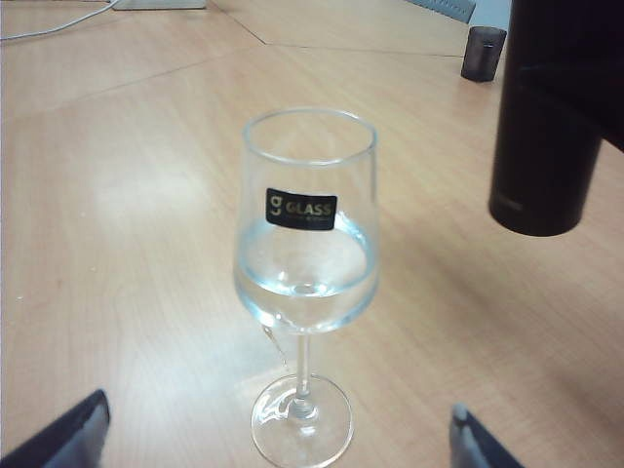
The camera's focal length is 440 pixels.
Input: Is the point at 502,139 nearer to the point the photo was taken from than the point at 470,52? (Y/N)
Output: Y
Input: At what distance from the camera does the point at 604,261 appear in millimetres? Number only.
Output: 487
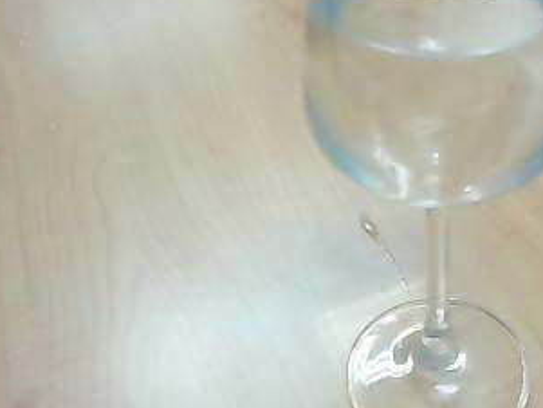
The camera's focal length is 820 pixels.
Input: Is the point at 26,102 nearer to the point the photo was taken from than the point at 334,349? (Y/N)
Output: N
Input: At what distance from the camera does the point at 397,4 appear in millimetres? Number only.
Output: 181
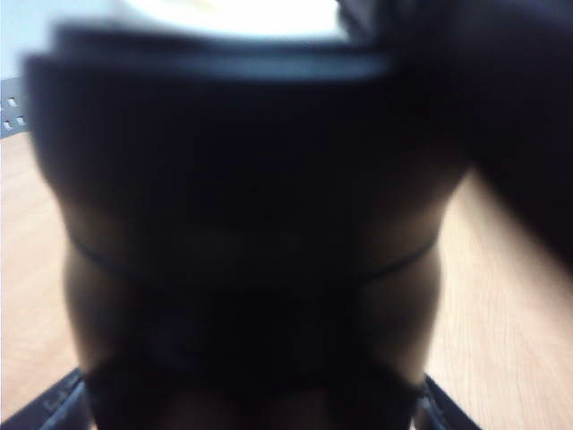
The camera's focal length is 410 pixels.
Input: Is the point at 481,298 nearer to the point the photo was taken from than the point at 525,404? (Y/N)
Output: N
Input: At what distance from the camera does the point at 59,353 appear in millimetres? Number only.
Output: 266
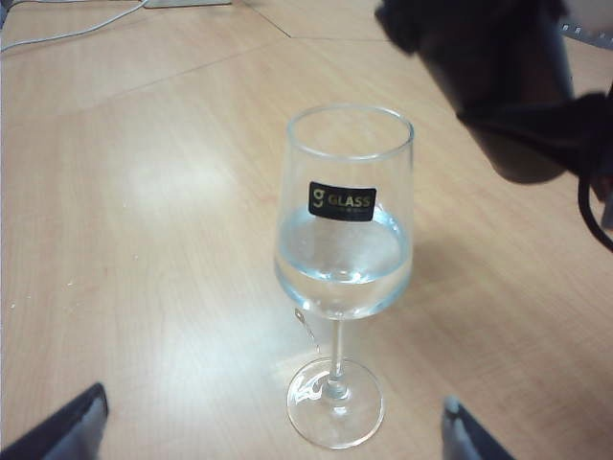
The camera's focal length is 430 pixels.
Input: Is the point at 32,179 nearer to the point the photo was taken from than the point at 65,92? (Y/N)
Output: Y
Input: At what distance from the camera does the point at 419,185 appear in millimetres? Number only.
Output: 585
